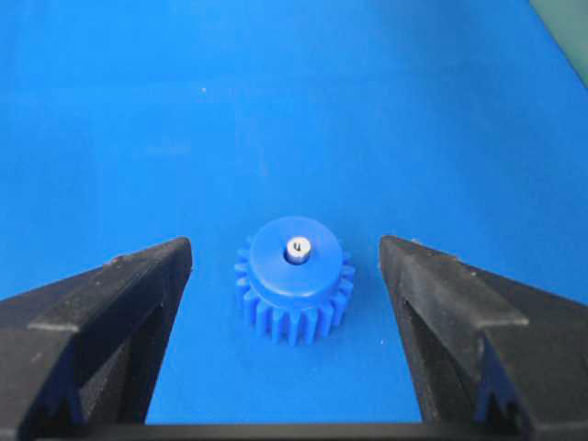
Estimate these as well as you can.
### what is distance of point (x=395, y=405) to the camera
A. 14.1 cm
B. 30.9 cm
B

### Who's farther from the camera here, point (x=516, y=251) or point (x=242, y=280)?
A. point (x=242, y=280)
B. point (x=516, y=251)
B

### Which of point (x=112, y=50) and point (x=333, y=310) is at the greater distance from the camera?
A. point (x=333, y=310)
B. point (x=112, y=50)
B

